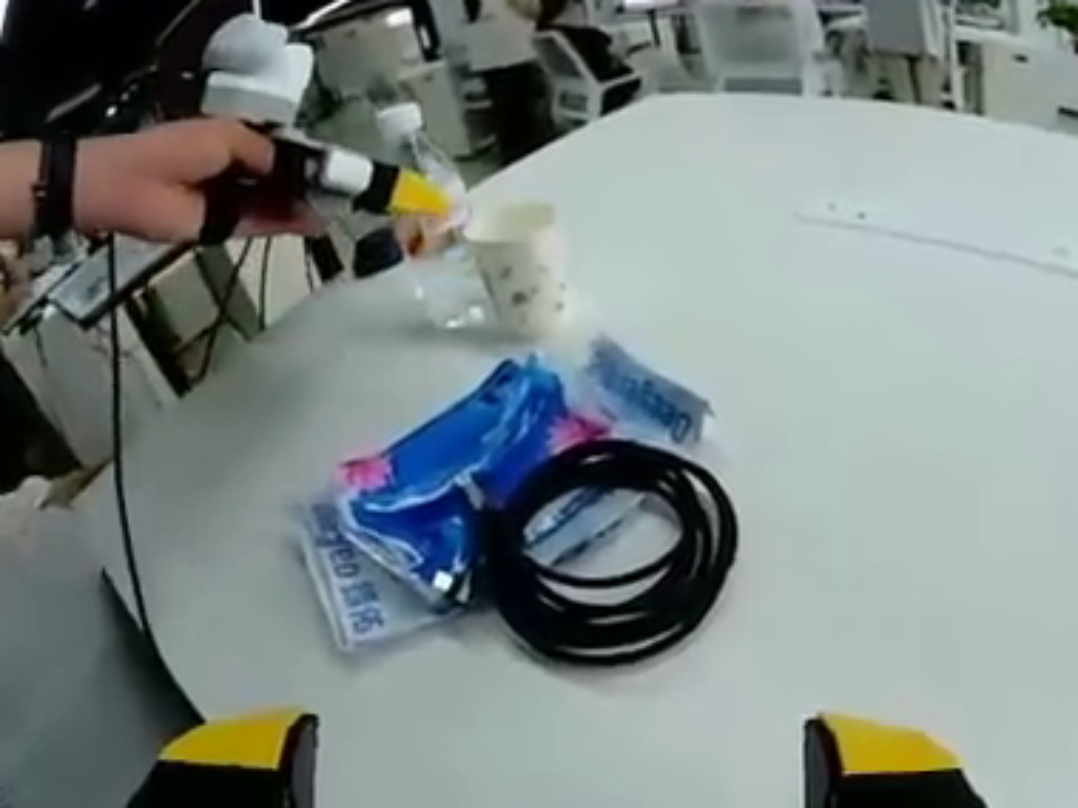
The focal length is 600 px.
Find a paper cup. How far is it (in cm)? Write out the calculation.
Position in the image: (519, 277)
Endpoints: (486, 284), (561, 251)
Span in the image = √((561 - 486)² + (284 - 251)²) = 82 px
Real span ≈ 5.5 cm
Depth = focal length × real span / span in the image = 600 × 5.5 / 82 = 40.2 cm
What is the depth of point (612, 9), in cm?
297.1
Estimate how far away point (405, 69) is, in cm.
370.8
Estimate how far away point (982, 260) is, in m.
0.380
